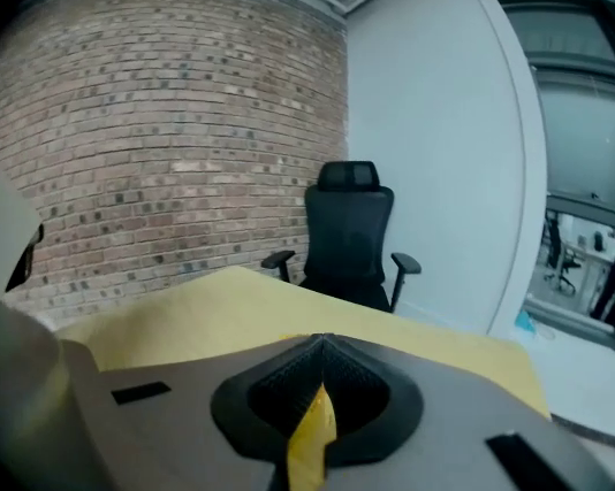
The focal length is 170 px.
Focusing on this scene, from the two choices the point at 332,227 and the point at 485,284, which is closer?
the point at 485,284

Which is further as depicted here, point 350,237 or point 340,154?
point 340,154

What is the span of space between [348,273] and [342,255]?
109 mm

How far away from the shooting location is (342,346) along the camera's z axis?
9.1 centimetres

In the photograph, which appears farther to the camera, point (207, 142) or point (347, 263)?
point (347, 263)

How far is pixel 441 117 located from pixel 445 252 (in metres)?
0.689

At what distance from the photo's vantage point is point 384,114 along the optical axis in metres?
0.863

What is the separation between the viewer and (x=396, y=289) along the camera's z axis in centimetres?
72.5

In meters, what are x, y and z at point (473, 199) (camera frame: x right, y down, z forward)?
(0.740, -0.215, 0.568)

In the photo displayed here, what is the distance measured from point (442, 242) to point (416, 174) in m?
0.386

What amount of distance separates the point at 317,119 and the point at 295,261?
0.938 m

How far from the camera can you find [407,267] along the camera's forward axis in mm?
560

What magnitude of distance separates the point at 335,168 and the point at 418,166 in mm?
462

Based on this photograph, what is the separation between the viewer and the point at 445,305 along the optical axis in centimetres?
72.8

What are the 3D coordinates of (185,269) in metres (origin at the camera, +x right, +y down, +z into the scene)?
(-0.602, 0.116, 0.775)

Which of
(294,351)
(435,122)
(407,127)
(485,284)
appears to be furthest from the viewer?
(407,127)

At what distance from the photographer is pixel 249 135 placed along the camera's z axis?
800mm

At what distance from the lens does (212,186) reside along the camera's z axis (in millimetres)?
771

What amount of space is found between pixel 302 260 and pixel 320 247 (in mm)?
180

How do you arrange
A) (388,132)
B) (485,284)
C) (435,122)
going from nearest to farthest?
(485,284), (435,122), (388,132)

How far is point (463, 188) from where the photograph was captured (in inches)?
23.60

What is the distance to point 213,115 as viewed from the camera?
68.3cm

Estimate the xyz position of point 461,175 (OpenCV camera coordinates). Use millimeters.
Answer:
(702, -334, 597)
